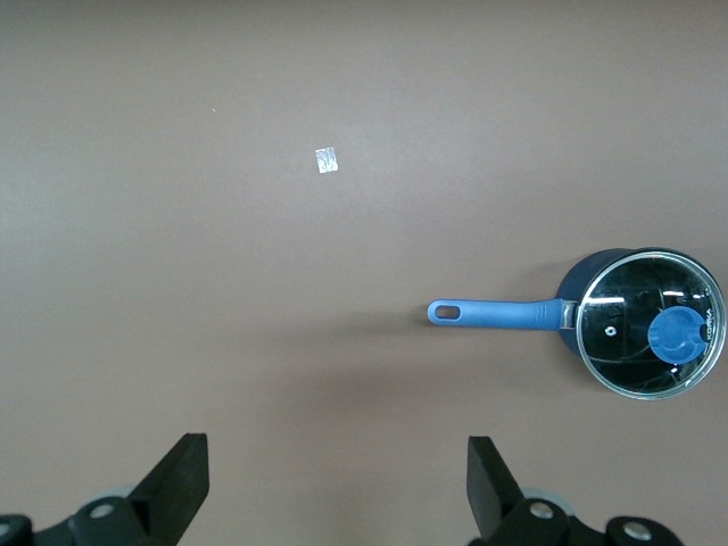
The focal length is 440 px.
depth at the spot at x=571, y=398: 23.6 in
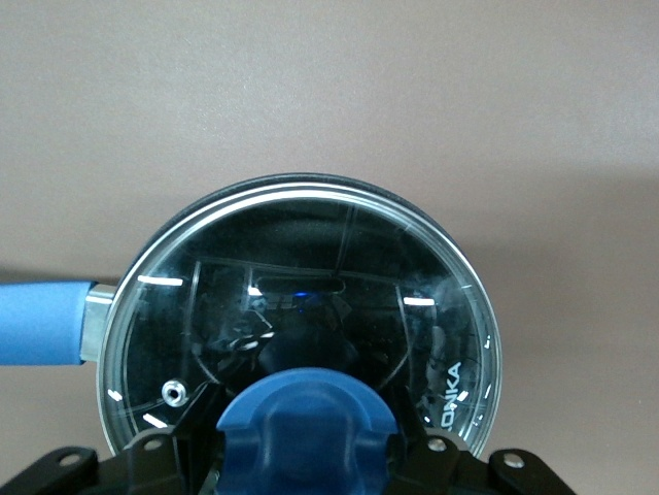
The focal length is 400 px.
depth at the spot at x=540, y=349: 10.8 in
